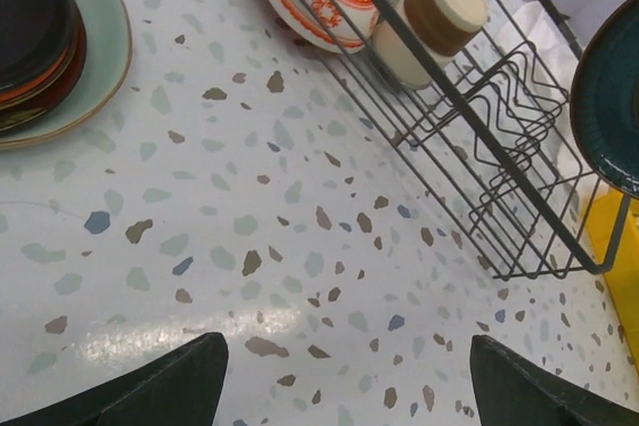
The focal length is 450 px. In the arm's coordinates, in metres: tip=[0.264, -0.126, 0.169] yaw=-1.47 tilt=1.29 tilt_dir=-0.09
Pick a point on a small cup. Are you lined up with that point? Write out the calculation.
Small cup: pixel (302, 22)
Spot straight below the gripper: (215, 392)
Gap right in the image ≈ 0.020 m
Gap up in the image ≈ 0.287 m
Image right, in the arm's axes = (cos(yaw), sin(yaw)) = (cos(-1.47), sin(-1.47)) = (0.101, -0.995)
Image up, in the arm's axes = (-sin(yaw), cos(yaw)) = (0.995, 0.101)
Move = gap right × image right + gap up × image up = 0.020 × (0.101, -0.995) + 0.287 × (0.995, 0.101) = (0.288, 0.009) m
New position = tip + move = (0.264, -0.126) + (0.288, 0.009) = (0.552, -0.117) m
Distance to move = √(0.288² + 0.009²) = 0.288 m
Lined up (within 0.02 m)? 0.288 ≥ 0.02, so no
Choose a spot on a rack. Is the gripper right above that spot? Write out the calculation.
Rack: pixel (505, 157)
Spot straight below the gripper: (215, 392)
Gap right in the image ≈ 0.159 m
Gap up in the image ≈ 0.168 m
Image right, in the arm's axes = (cos(yaw), sin(yaw)) = (cos(-1.47), sin(-1.47)) = (0.101, -0.995)
Image up, in the arm's axes = (-sin(yaw), cos(yaw)) = (0.995, 0.101)
Move = gap right × image right + gap up × image up = 0.159 × (0.101, -0.995) + 0.168 × (0.995, 0.101) = (0.183, -0.141) m
New position = tip + move = (0.264, -0.126) + (0.183, -0.141) = (0.447, -0.267) m
Distance to move = √(0.183² + (-0.141)²) = 0.231 m
Lined up (within 0.02 m)? 0.231 ≥ 0.02, so no
